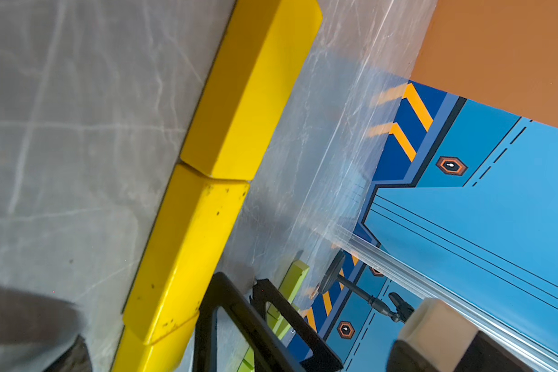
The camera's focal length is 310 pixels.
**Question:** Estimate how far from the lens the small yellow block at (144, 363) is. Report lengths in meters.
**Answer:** The camera is separated from the small yellow block at (144, 363) by 0.112 meters.

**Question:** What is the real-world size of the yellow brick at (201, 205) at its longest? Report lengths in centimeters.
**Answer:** At its longest, the yellow brick at (201, 205) measures roughly 6.0 centimeters.

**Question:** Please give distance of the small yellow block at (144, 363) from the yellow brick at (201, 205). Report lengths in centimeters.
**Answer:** Going straight from the small yellow block at (144, 363) to the yellow brick at (201, 205) covers 6.3 centimeters.

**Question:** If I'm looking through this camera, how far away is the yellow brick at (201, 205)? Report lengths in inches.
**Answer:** From where the picture was taken, the yellow brick at (201, 205) is about 3.7 inches away.

